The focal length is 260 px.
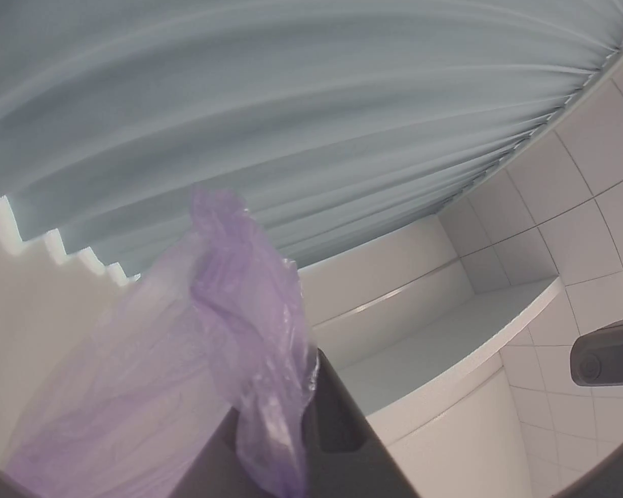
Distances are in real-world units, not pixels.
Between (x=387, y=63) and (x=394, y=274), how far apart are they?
8.281ft

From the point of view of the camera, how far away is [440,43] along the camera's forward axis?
1.501ft

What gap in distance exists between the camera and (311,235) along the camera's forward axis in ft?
5.204

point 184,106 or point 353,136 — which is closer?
point 184,106

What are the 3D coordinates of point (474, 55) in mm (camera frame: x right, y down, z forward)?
(436, -481, 507)

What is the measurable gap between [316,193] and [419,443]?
300.5cm

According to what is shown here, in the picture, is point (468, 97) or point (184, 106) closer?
point (184, 106)

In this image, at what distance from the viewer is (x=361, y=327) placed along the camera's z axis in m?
2.660

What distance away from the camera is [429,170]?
4.270ft

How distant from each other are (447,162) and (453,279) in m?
1.958

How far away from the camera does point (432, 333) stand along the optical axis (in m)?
2.375

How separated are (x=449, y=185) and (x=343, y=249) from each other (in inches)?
45.07

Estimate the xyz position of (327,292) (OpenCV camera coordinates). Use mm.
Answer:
(163, 439, 2665)

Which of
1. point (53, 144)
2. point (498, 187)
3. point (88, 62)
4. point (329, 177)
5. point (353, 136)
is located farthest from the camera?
point (498, 187)

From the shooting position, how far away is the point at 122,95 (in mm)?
299

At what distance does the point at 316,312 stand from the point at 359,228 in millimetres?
1059

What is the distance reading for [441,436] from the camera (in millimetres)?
2487

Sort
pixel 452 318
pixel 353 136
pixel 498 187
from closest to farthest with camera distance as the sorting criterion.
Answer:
pixel 353 136
pixel 498 187
pixel 452 318

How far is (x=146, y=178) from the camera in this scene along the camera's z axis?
1.635 ft

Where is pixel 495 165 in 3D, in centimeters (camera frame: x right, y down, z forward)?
(160.9, -67.4, 194.7)

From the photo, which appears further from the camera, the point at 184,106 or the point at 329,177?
the point at 329,177

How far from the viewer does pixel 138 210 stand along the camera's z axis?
622mm

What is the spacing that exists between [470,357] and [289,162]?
170.2 cm
